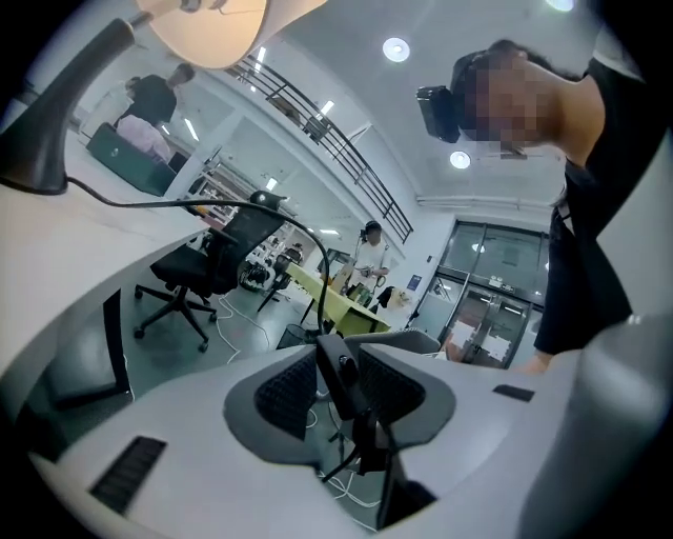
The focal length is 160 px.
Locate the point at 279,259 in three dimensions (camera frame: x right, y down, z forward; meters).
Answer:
(-1.117, -0.177, 3.029)

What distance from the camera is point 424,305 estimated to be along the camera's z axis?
3966mm

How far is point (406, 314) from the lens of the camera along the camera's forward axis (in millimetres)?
3752

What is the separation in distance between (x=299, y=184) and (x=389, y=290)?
374.7 cm

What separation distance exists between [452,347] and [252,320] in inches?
160.13

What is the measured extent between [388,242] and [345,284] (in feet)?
11.169

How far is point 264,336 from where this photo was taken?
138.4cm

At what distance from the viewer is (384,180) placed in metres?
3.999

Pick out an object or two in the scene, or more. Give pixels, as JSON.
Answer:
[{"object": "black cord switch", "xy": [339, 378]}]

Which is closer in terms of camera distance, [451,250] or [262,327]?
[262,327]

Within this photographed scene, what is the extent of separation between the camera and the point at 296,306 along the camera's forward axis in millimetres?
2901

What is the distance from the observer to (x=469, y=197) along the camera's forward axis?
11.339ft

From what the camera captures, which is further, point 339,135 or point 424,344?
point 339,135

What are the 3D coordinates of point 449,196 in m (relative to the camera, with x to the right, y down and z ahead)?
(3.474, -2.210, 4.021)

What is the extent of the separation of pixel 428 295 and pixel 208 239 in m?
5.061

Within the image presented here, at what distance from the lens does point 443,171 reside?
4.164 meters

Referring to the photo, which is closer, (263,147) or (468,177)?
(263,147)

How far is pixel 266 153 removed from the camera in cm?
290.5
